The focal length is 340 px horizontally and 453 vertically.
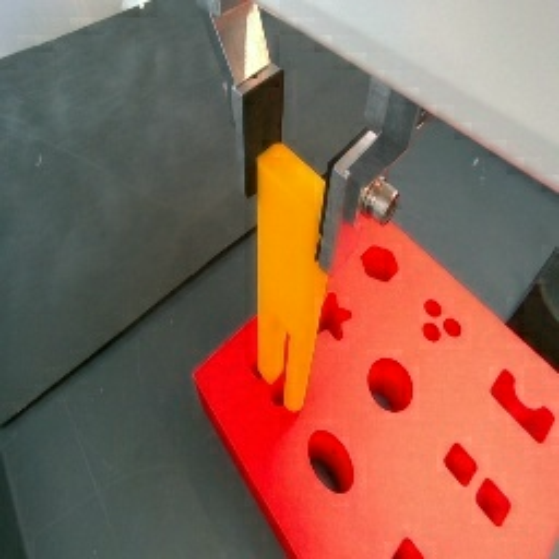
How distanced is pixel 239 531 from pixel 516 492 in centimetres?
20.5

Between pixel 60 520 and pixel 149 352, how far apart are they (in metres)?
0.13

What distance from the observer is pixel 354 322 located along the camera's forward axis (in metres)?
0.30

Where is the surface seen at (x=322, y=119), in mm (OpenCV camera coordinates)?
(68, -169, 471)

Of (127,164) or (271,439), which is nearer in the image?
(271,439)

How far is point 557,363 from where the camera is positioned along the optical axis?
1.006 ft

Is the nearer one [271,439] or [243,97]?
[243,97]

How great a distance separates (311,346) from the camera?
0.19 metres

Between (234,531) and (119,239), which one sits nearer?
(234,531)

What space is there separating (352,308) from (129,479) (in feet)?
0.73

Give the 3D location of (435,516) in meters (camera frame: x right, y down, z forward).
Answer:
(0.111, 0.120, 0.231)

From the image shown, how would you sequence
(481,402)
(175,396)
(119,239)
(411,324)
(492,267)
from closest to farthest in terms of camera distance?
(481,402)
(411,324)
(175,396)
(119,239)
(492,267)

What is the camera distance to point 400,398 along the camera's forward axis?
296mm

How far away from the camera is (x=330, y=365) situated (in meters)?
0.28

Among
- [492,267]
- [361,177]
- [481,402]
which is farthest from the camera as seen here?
[492,267]

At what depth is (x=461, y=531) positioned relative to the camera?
22.7 cm

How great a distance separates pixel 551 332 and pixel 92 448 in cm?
41.5

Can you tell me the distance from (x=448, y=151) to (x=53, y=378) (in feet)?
1.80

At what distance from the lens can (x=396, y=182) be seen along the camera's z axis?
471 millimetres

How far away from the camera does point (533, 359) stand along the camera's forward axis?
0.29 meters

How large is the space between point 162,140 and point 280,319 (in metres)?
0.24

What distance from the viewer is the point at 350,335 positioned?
29.8 cm

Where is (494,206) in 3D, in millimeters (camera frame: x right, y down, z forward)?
(294, -75, 449)
